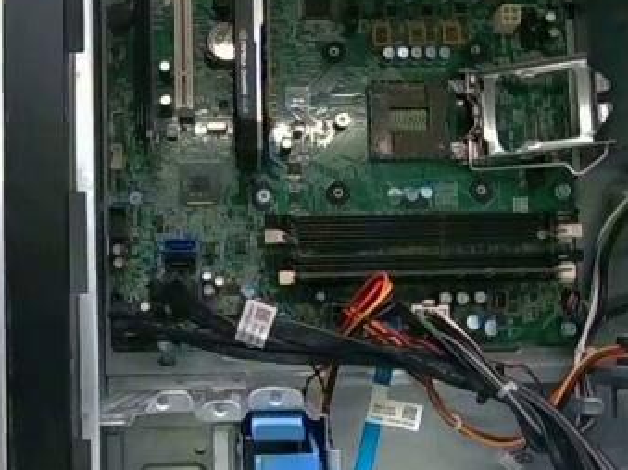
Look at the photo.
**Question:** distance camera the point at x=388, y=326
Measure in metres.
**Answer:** I'd say 0.336m.

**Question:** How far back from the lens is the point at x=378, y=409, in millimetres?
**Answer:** Around 336mm.

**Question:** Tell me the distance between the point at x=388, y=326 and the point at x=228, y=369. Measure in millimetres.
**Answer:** About 93mm, straight-line.

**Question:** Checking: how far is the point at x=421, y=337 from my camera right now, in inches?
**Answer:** The camera is 13.2in from the point at x=421, y=337.

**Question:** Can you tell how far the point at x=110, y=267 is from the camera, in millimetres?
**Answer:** About 368mm.

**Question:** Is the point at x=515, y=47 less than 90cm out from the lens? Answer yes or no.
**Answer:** yes

